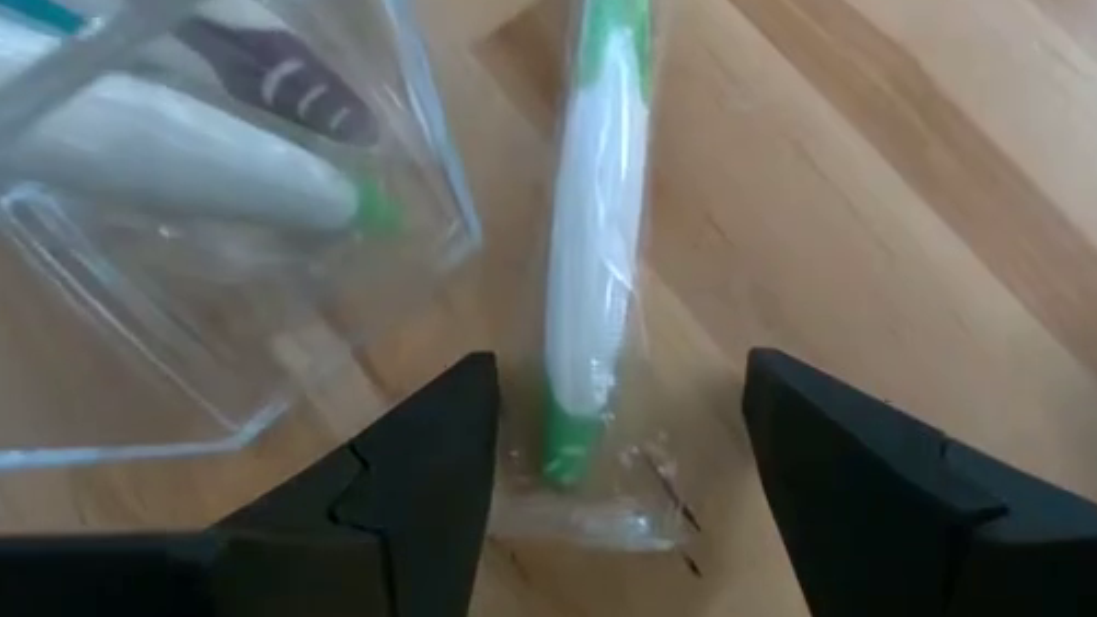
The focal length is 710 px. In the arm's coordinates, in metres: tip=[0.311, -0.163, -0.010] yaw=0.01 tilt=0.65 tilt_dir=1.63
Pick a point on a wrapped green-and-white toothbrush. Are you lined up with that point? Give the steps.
Wrapped green-and-white toothbrush: pixel (592, 276)
Going straight down, the gripper lands at: (634, 371)
Gap right in the image ≈ -0.006 m
Gap up in the image ≈ 0.012 m
Image right, in the arm's axes = (cos(yaw), sin(yaw)) = (cos(0.01), sin(0.01)) = (1.000, 0.010)
Image up, in the arm's axes = (-sin(yaw), cos(yaw)) = (-0.010, 1.000)
Move = gap right · image right + gap up · image up = -0.006 · (1.000, 0.010) + 0.012 · (-0.010, 1.000) = (-0.006, 0.012) m
New position = tip + move = (0.311, -0.163) + (-0.006, 0.012) = (0.305, -0.151) m
Length of the move = √((-0.006)² + 0.012²) = 0.013 m
Lined up (within 0.02 m)? 0.013 < 0.02, so yes
